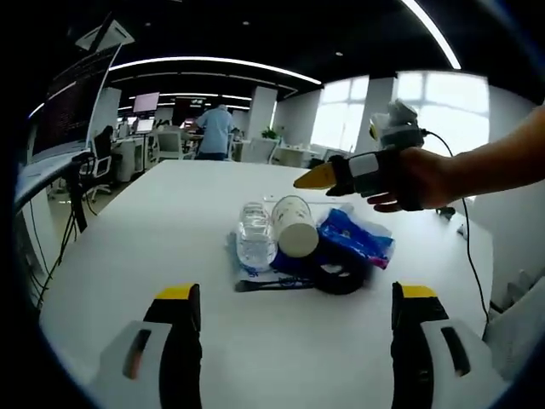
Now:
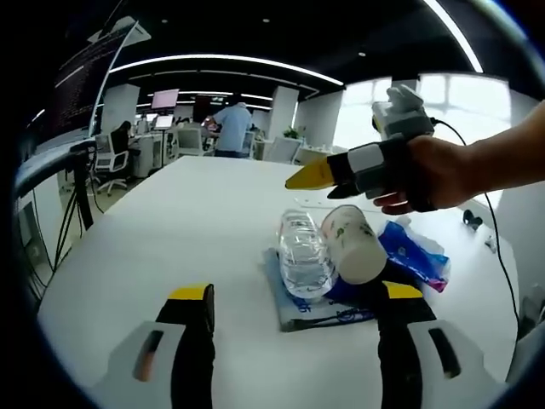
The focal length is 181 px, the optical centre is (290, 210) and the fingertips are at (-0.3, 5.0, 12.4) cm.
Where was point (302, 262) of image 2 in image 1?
[253, 241]
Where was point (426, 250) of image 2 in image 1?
[370, 233]
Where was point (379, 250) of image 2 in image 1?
[312, 230]
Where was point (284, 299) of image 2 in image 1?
[239, 268]
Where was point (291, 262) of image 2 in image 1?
[245, 240]
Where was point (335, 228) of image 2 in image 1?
[278, 214]
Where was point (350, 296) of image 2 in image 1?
[290, 267]
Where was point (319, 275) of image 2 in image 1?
[266, 250]
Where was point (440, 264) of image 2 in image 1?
[385, 245]
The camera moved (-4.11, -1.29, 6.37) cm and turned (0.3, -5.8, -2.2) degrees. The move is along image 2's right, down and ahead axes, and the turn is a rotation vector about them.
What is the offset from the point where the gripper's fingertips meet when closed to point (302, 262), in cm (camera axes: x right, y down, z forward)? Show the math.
Match in image 1: (253, 241)
Lens distortion: too large to triangulate
Estimated depth ≈ 17.8 cm
Right of the camera ≈ 1.2 cm
Down from the camera ≈ 5.3 cm
Offset = (right, down, depth) − fingertips = (1.2, 5.3, 17.8) − (-0.3, 5.0, 12.4) = (1.5, 0.3, 5.4) cm
If I closed now, would that point be between the fingertips? no
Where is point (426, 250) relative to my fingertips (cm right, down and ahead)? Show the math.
Match in image 1: (370, 233)
Lens distortion: too large to triangulate
Estimated depth ≈ 22.0 cm
Right of the camera ≈ 21.5 cm
Down from the camera ≈ 6.4 cm
Offset = (right, down, depth) − fingertips = (21.5, 6.4, 22.0) − (-0.3, 5.0, 12.4) = (21.8, 1.4, 9.6) cm
If I closed now, would that point be between the fingertips? no
